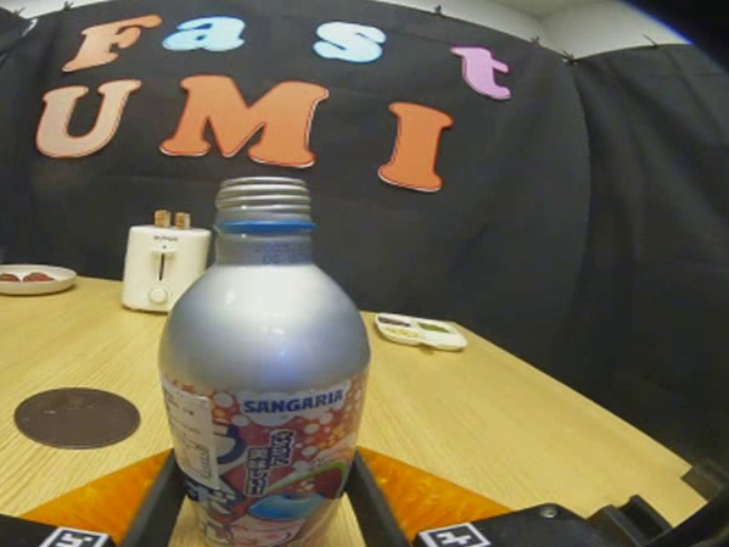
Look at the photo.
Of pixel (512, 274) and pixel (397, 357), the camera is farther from pixel (512, 274).
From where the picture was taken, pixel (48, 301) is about 0.52m away.
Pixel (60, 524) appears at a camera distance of 0.06m.
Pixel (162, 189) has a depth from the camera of 0.85m.
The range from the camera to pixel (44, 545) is 0.04m.
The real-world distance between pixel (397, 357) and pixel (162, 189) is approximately 0.71m.
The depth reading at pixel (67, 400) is 0.24m.
